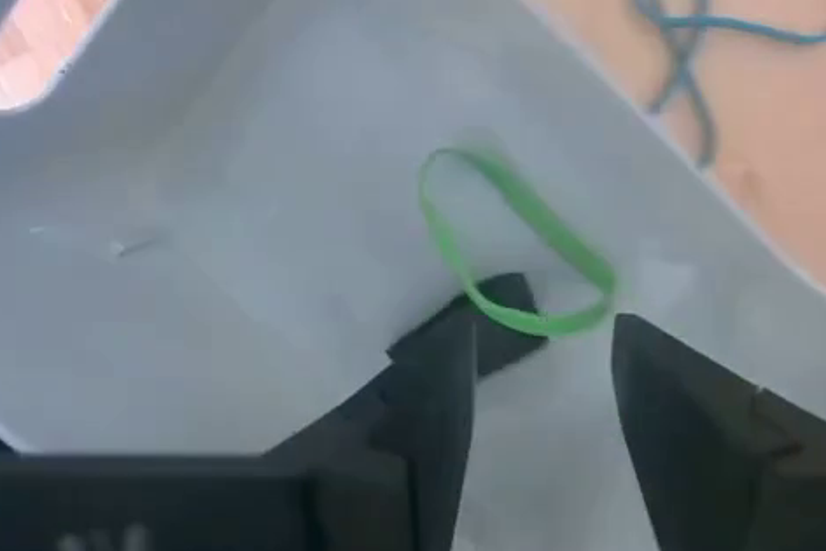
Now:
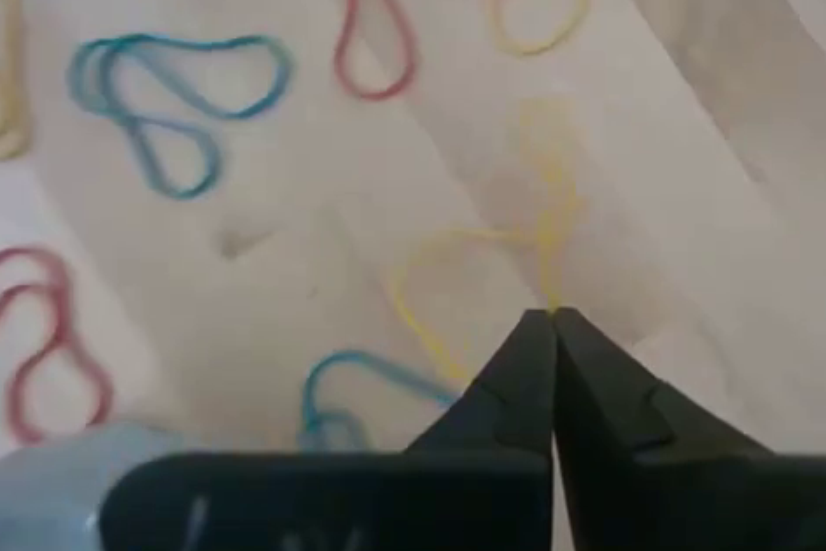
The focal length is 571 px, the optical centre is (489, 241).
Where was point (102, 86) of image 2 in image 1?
out of view
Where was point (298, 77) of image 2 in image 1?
out of view
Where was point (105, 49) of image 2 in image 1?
out of view
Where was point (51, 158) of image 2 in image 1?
out of view
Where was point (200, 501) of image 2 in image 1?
on the gripper
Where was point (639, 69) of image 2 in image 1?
out of view
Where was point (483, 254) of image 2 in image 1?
out of view
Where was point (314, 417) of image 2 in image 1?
out of view
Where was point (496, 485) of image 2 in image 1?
on the gripper
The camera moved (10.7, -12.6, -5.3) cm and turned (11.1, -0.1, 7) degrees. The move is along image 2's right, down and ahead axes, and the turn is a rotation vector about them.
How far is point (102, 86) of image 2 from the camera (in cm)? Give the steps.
Same point in image 1: out of view, so can't triangulate
Estimated depth ≈ 22.5 cm
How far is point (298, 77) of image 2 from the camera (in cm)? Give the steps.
Same point in image 1: out of view, so can't triangulate
Estimated depth ≈ 22.0 cm
